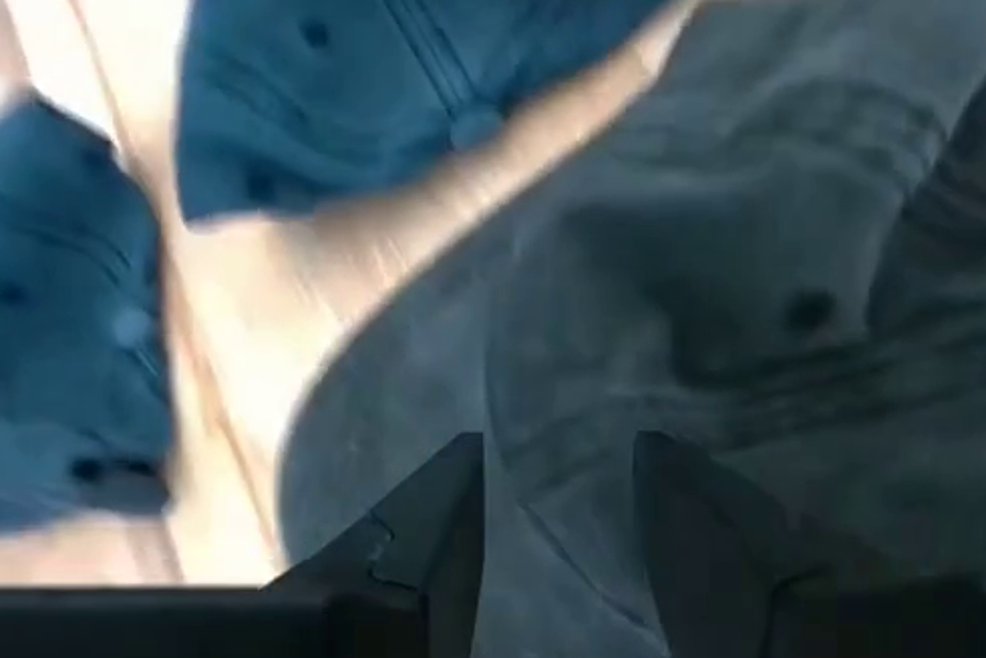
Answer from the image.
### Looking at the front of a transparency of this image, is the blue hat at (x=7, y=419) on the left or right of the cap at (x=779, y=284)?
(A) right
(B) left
B

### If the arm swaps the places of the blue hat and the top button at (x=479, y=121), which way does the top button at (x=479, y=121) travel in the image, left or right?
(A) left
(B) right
A

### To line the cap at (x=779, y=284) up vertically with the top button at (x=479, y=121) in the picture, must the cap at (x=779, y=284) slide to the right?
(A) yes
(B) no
B

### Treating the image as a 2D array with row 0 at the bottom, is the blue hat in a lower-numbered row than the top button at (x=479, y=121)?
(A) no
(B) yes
B

